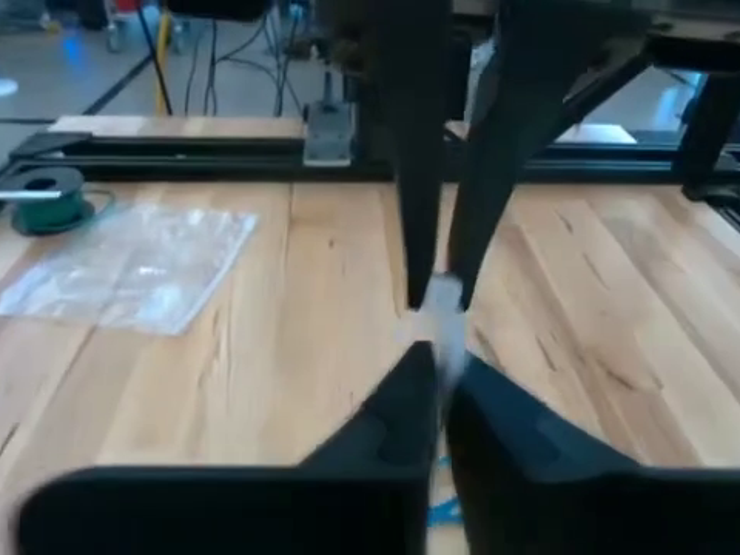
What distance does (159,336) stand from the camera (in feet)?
1.172

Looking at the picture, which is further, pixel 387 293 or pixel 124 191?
pixel 124 191

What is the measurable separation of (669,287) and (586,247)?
0.079 m

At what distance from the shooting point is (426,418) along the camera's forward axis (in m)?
0.070

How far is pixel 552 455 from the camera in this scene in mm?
59

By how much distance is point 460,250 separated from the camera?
0.428 ft

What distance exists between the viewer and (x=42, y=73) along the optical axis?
3001mm

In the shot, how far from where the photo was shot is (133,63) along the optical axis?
125.67 inches

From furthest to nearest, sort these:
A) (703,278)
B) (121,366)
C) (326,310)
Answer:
(703,278), (326,310), (121,366)

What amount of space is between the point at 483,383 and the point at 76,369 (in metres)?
0.330

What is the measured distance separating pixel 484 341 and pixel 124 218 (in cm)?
34.8

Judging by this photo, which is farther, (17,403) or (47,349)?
(47,349)

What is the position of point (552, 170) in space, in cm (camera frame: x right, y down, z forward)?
(20.4, -11.9, 54.8)

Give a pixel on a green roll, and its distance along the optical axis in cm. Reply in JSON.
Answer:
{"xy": [48, 204], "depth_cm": 44.8}

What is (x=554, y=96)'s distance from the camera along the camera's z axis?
0.383 feet

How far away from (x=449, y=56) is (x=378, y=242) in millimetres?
343

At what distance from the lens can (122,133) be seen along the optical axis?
59.5 cm

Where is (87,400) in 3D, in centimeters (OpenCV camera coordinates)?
(-17.4, 7.6, 31.3)
